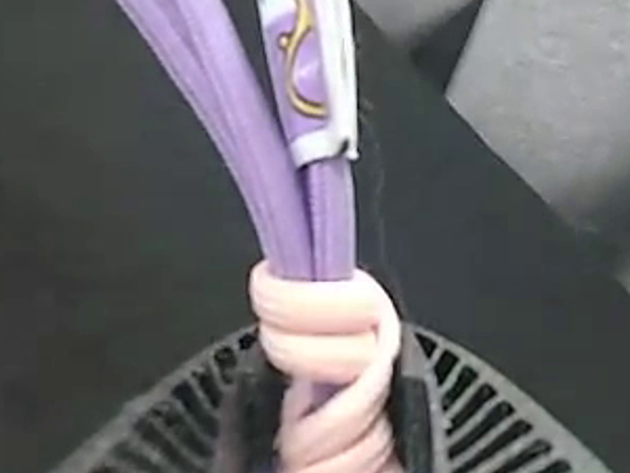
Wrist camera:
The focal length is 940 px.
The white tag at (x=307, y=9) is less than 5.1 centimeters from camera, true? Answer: no
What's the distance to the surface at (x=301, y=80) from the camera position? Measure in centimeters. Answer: Somewhere near 10.9 centimeters.
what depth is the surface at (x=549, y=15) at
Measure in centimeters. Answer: Roughly 55.2 centimeters from the viewpoint.
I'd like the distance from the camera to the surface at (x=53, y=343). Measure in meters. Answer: About 0.381 meters.
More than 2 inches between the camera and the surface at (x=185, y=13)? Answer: yes
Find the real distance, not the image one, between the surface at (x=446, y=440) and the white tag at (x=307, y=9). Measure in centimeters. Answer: Just about 5.1 centimeters.
